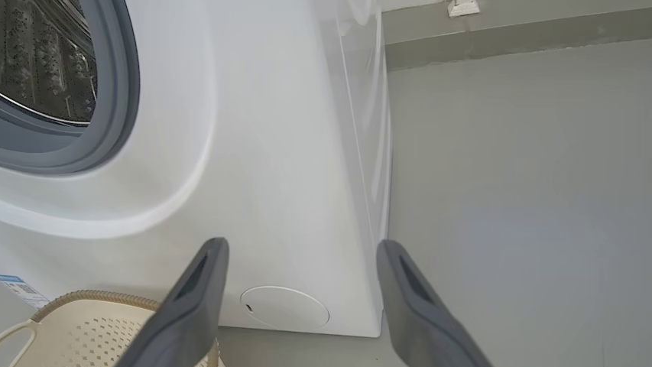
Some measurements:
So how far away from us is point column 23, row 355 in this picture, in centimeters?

41.6 centimeters

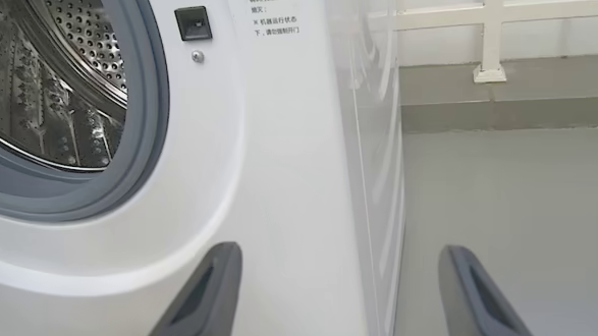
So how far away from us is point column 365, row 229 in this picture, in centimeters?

41.5 centimeters

